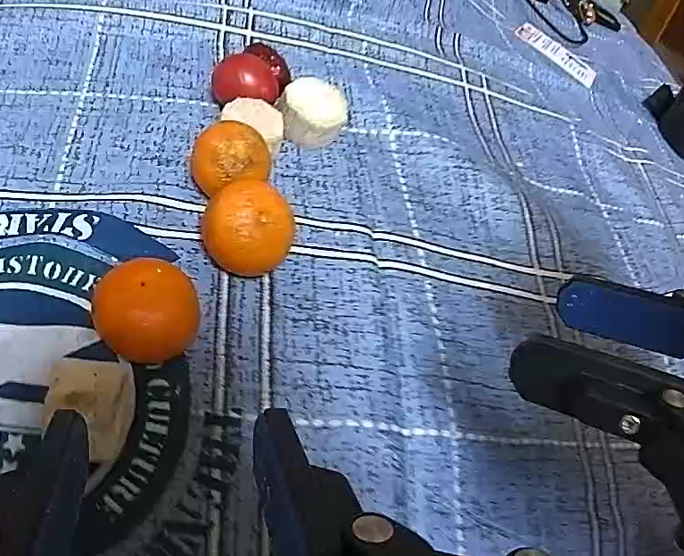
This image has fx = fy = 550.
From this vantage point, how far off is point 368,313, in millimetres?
~211 millimetres
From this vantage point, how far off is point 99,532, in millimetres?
~133 millimetres
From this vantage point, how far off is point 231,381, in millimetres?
~176 millimetres
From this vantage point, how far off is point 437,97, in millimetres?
~325 millimetres
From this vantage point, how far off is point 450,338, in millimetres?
~219 millimetres
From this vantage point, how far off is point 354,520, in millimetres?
~84 millimetres
